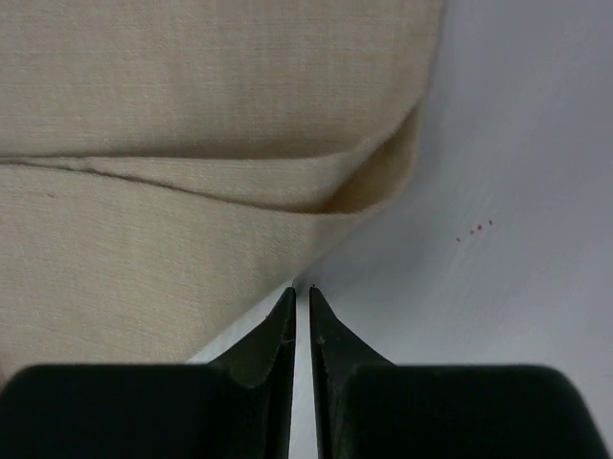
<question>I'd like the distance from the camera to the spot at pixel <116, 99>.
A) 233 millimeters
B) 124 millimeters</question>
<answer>B) 124 millimeters</answer>
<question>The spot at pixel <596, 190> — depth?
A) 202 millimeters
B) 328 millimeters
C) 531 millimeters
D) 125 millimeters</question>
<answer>D) 125 millimeters</answer>
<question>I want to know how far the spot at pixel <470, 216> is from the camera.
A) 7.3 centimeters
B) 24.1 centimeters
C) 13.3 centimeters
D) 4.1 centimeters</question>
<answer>C) 13.3 centimeters</answer>
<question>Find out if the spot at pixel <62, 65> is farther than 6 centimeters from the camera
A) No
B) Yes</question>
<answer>B) Yes</answer>
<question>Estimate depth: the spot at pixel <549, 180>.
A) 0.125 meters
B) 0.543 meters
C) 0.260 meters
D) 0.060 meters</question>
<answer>A) 0.125 meters</answer>
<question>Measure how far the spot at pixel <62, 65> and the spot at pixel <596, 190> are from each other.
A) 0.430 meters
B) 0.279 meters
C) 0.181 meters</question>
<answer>C) 0.181 meters</answer>
